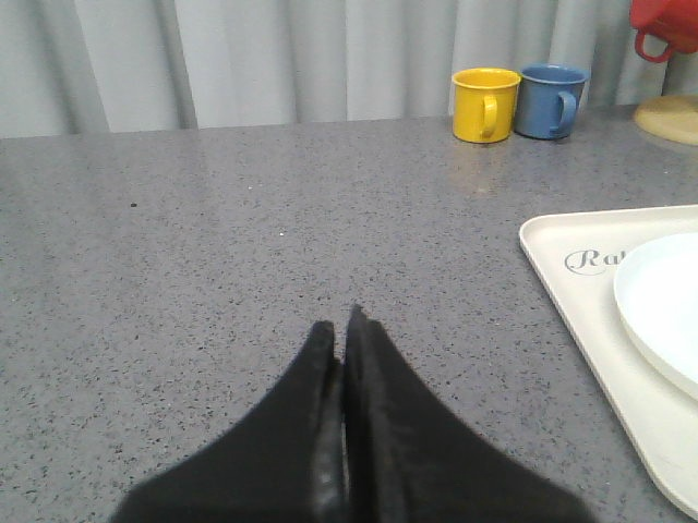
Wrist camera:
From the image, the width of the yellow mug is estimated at 7cm.
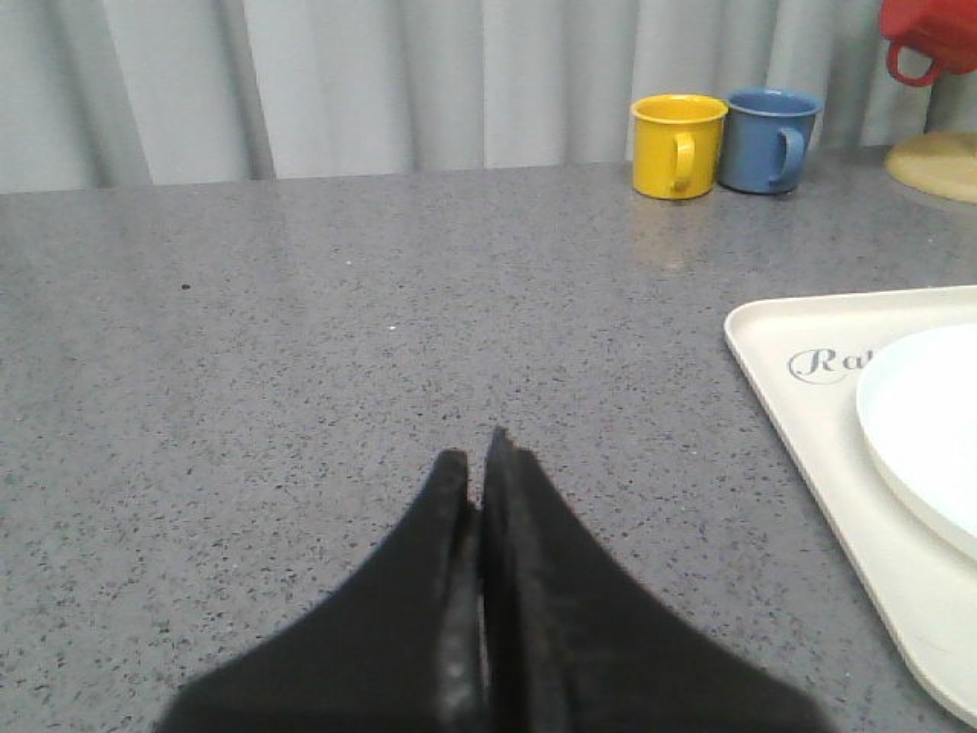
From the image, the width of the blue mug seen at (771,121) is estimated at 6cm.
